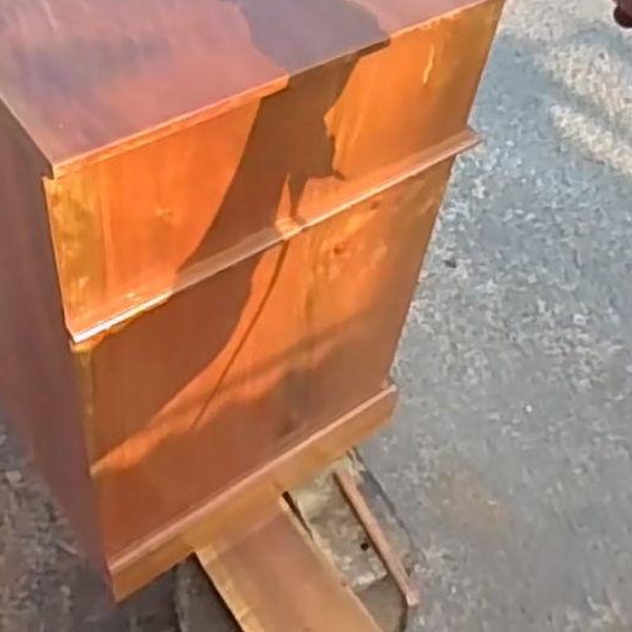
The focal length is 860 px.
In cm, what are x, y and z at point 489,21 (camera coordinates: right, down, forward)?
(14.2, -24.0, 68.5)

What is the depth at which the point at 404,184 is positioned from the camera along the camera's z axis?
2.594ft

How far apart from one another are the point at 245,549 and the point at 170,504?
0.349 feet

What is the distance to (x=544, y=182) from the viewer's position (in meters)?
2.256

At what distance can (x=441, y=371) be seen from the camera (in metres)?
1.833

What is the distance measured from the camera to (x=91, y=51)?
0.538 m

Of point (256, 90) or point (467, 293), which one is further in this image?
point (467, 293)

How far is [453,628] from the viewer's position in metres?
1.522

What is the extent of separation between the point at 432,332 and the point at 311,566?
89.1 centimetres

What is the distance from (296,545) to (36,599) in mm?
600

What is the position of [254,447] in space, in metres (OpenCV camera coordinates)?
(-0.076, 0.157, 1.085)

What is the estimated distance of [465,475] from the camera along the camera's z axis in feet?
5.540

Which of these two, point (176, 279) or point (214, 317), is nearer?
point (176, 279)

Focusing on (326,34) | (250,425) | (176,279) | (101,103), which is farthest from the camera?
(250,425)

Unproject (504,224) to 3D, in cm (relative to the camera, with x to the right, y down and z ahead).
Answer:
(46.3, -22.9, 213.4)

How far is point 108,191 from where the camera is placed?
546 millimetres

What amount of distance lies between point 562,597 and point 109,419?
108.5cm

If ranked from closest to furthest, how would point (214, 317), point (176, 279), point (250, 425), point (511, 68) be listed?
point (176, 279) < point (214, 317) < point (250, 425) < point (511, 68)

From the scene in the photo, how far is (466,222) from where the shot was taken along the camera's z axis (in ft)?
6.997

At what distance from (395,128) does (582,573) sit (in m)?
1.147

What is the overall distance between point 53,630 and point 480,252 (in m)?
1.210

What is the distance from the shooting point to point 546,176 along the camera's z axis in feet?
7.474

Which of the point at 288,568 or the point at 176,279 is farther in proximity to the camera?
the point at 288,568
